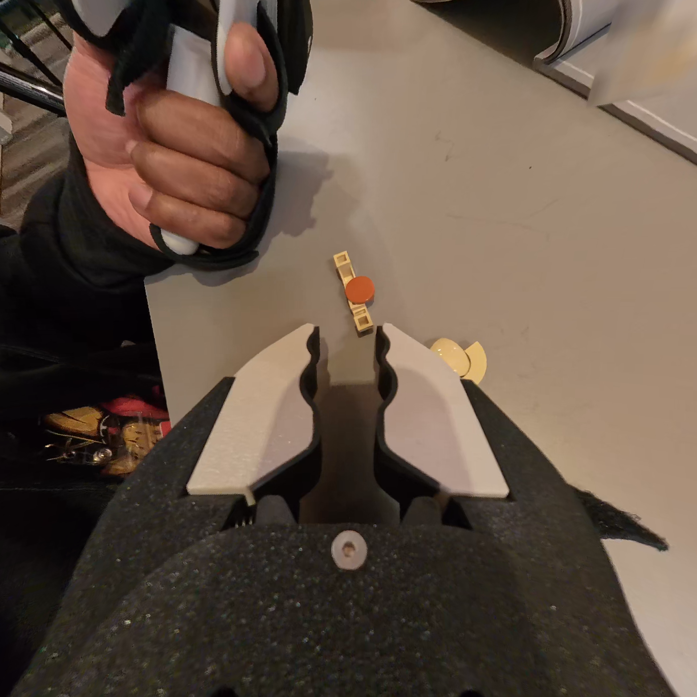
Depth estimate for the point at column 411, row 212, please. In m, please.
0.181m.
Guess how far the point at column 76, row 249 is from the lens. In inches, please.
7.2in.
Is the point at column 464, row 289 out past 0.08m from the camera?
Yes.
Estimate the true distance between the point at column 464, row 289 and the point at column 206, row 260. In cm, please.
15.0cm.
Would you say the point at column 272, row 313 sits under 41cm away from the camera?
Yes.
